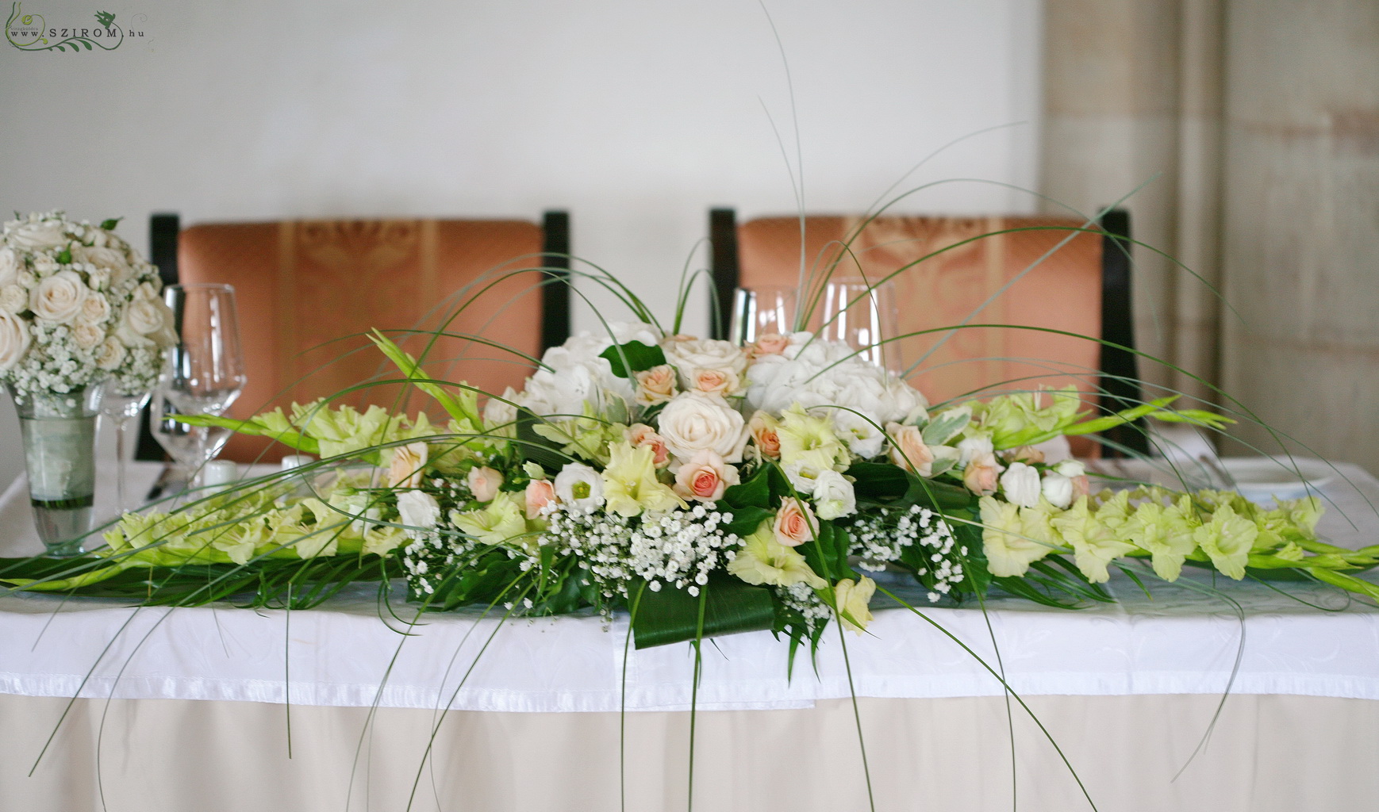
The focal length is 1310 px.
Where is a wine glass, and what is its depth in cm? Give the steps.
Position in the image: (197, 374)
Edge pixels: (185, 481), (210, 285)
Size in pixels = √((210 − 185)² + (481 − 285)²) = 198 px
Physical size ≈ 19.1 cm
Depth = focal length × physical size / size in pixels = 1310 × 19.1 / 198 = 126.4 cm
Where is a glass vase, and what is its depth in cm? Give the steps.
Position in the image: (61, 464)
Edge pixels: (58, 393), (63, 556)
Size in pixels = √((63 − 58)² + (556 − 393)²) = 163 px
Physical size ≈ 13.6 cm
Depth = focal length × physical size / size in pixels = 1310 × 13.6 / 163 = 109.3 cm
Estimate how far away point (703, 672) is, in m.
0.894
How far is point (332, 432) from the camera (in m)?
0.962
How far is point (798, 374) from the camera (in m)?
0.929
